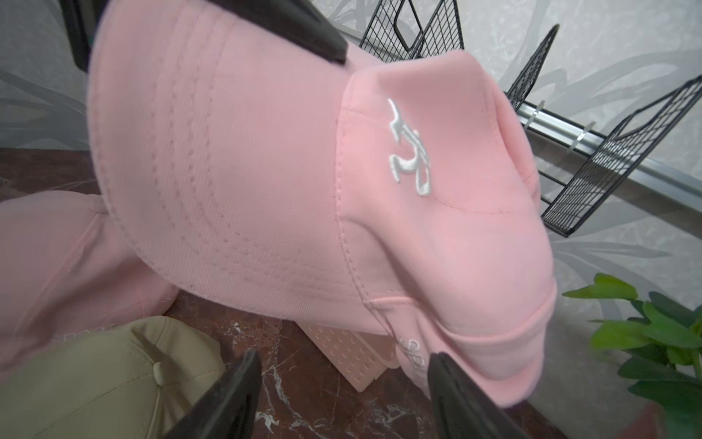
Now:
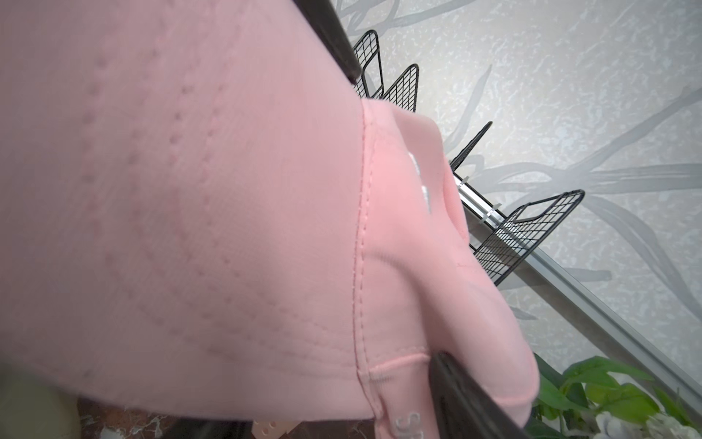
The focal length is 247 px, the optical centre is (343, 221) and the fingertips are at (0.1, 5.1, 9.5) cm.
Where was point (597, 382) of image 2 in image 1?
out of view
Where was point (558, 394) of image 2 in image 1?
[687, 334]
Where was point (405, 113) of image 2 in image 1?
[410, 69]
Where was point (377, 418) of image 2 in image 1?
[391, 336]
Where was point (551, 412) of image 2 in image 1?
[678, 353]
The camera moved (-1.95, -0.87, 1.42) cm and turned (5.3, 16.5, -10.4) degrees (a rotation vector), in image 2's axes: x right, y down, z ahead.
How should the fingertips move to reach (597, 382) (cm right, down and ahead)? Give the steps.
In image 1: out of view, so can't triangulate
Depth by eye: about 21.2 cm
Right of the camera: about 21.9 cm
Down from the camera: about 13.0 cm
From the fingertips = (right, down, depth) - fingertips = (21.9, 13.0, 21.2) - (0.1, 5.1, 9.5) = (21.8, 7.9, 11.7) cm
Would the fingertips close on that exact spot? no
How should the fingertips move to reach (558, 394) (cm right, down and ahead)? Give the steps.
In image 1: (687, 334)
Lens distortion: small
Without the rotation = (687, 334) rotated by (-5.3, -16.5, 10.4) degrees = (525, 371)
Disparity in x = 525 - 558 = -33 px
Pixels from centre = 525 - 343 = 182 px
Depth = (focal length * move right - pixels from centre * move ahead) / disparity = (247 * (-1.95) - 182 * 1.42) / (-33) = (-481.65 - 258.44) / (-33) = -740.09 / (-33) = 22.4 cm
Right of the camera: about 19.7 cm
Down from the camera: about 14.7 cm
From the fingertips = (right, down, depth) - fingertips = (19.7, 14.7, 22.4) - (0.1, 5.1, 9.5) = (19.6, 9.6, 12.9) cm
Would the fingertips close on that exact spot? no
